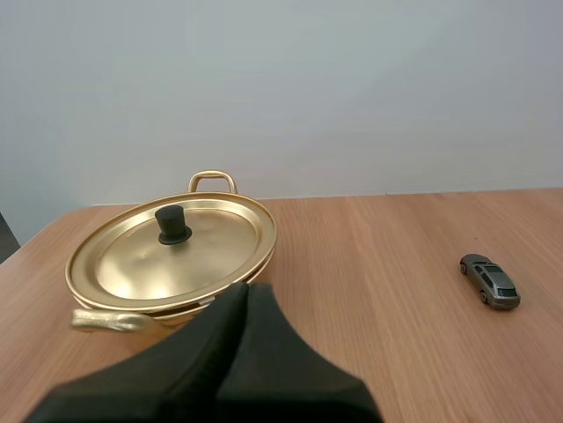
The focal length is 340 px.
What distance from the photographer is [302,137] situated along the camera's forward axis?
459 millimetres

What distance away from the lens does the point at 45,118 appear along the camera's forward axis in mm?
450

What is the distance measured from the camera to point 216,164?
1.575ft

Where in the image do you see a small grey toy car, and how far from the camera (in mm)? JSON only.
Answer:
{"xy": [492, 280], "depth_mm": 298}

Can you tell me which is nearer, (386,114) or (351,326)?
(351,326)

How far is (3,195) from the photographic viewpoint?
20.08 inches

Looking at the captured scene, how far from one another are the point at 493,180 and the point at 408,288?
26.4cm

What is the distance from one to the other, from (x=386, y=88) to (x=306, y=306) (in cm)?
28.4

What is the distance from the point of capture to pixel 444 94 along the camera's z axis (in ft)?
1.399

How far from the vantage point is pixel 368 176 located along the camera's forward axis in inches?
19.11

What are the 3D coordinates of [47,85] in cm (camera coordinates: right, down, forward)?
(-30.3, -15.9, 42.8)

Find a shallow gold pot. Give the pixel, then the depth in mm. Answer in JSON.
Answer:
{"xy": [171, 256], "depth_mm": 263}

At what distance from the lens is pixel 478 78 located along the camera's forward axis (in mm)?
416

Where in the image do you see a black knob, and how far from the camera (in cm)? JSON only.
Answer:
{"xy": [174, 226], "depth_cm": 27.2}

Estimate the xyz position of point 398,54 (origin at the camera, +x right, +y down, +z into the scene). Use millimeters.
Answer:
(132, -186, 404)

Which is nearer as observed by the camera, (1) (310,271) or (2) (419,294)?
(2) (419,294)

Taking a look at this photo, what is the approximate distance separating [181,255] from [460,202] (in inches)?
14.99

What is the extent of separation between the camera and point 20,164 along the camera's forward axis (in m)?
0.484

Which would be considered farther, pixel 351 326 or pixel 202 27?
pixel 202 27

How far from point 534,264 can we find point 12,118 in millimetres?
651
